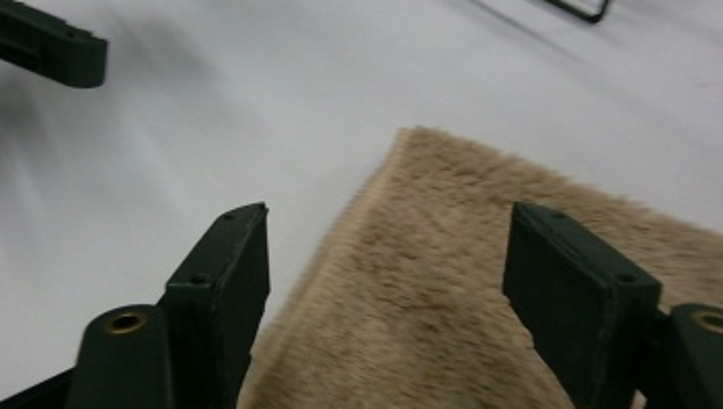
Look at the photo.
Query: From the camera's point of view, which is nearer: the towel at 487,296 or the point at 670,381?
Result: point at 670,381
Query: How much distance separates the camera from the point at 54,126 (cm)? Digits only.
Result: 23.7
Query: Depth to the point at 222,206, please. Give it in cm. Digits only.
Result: 19.6
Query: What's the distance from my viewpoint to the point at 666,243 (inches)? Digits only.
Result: 5.8
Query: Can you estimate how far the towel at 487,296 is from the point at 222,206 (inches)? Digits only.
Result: 4.6
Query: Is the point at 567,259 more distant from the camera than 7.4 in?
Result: No.
